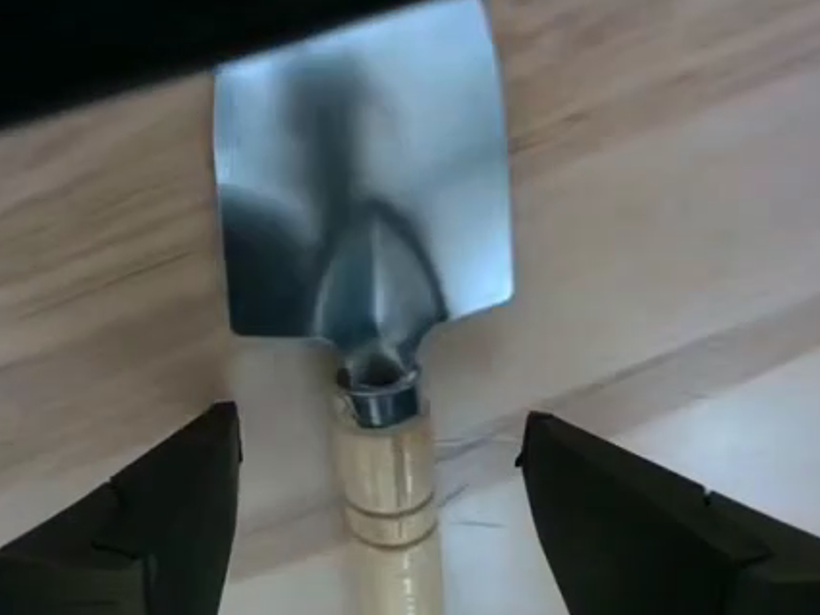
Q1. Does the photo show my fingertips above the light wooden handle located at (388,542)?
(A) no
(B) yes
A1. (B) yes

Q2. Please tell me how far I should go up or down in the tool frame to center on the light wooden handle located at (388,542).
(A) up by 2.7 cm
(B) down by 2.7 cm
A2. (B) down by 2.7 cm

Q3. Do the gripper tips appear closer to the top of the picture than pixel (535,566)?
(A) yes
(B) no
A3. (A) yes

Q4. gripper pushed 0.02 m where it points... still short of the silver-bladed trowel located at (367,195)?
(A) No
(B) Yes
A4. (A) No

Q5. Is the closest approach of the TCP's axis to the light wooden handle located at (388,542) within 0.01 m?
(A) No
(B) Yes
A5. (A) No

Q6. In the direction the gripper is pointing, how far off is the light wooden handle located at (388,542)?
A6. 0.8 cm

